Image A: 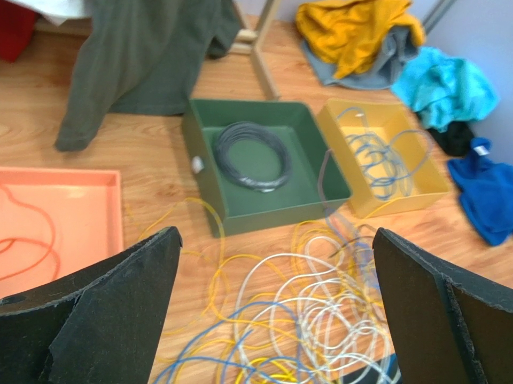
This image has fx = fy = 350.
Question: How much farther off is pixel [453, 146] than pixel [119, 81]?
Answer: 32.2 centimeters

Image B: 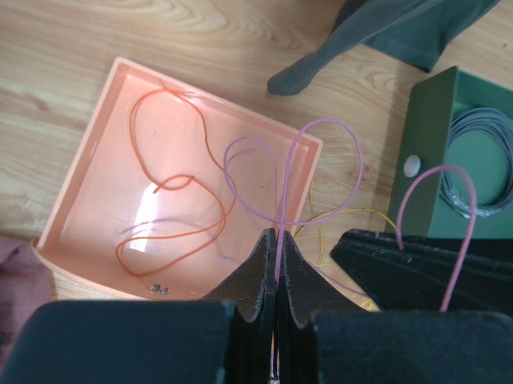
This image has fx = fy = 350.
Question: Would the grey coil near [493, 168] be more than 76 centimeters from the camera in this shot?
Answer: nope

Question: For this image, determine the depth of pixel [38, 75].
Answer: 29.7 centimeters

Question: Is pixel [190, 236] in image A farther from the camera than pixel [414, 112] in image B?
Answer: yep

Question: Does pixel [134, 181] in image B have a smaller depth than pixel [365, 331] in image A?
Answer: yep

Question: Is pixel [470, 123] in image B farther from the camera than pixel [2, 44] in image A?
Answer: nope

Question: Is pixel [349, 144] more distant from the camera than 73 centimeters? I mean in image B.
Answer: nope

